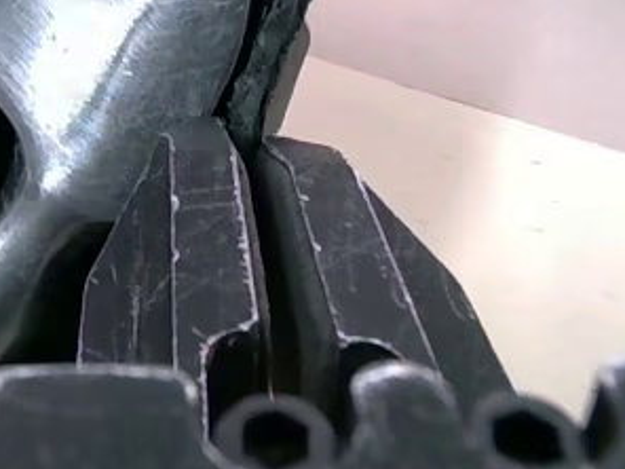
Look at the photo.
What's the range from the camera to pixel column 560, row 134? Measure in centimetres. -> That's 22.1 centimetres.
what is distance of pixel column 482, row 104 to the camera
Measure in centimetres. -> About 22.4 centimetres from the camera.
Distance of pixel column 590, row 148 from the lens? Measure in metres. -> The camera is 0.220 metres from pixel column 590, row 148.
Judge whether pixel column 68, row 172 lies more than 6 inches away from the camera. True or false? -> False.
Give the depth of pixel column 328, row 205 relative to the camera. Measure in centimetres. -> It's 7.3 centimetres away.
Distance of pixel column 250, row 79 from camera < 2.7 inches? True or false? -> False.
